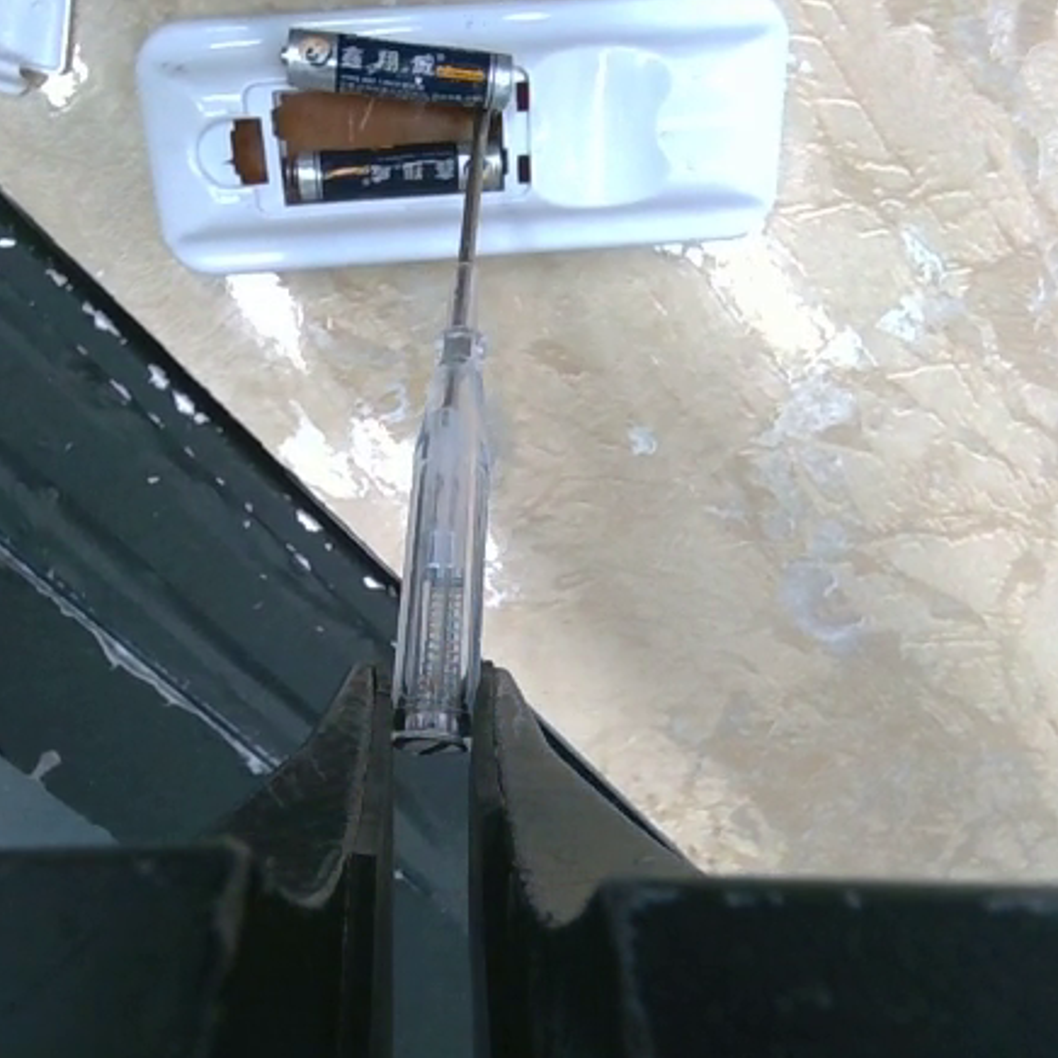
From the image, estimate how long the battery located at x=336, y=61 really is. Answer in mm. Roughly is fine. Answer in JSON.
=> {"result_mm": 45}
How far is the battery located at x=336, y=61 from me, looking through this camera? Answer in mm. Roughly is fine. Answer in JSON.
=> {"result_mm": 181}
